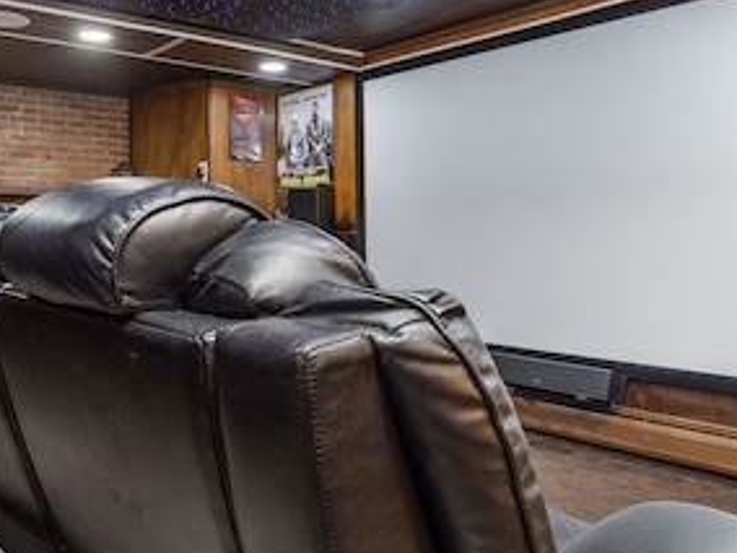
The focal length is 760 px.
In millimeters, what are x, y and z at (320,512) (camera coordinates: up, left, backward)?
(-188, 39, -614)

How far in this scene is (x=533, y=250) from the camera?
438cm

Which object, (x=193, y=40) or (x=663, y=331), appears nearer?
(x=663, y=331)

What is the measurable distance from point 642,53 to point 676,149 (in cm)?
53

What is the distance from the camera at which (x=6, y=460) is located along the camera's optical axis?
1299 mm

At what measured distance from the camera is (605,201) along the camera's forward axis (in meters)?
3.99

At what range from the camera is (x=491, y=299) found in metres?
4.63

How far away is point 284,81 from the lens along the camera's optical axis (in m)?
5.88

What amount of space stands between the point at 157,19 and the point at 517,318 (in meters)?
2.69

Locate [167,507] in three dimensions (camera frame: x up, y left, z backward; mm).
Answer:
(-241, 211, -801)

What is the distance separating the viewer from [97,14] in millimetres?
4099

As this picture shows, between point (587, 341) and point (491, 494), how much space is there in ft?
11.9

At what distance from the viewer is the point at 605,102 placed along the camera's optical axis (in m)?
3.96

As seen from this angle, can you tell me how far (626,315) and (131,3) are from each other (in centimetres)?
309

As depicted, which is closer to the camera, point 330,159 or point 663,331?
point 663,331

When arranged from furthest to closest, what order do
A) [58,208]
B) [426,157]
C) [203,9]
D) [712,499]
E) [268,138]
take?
[268,138] > [426,157] > [203,9] > [712,499] > [58,208]

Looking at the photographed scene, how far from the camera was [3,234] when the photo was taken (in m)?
0.99

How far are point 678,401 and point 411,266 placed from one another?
6.52 ft

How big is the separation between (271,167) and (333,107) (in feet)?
2.62

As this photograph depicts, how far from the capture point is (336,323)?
0.66 meters

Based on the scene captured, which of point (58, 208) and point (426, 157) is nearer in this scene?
point (58, 208)

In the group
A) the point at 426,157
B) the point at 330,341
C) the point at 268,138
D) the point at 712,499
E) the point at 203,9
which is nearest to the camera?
the point at 330,341

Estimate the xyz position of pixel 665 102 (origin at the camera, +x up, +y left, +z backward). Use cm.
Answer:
(86, -145, -372)
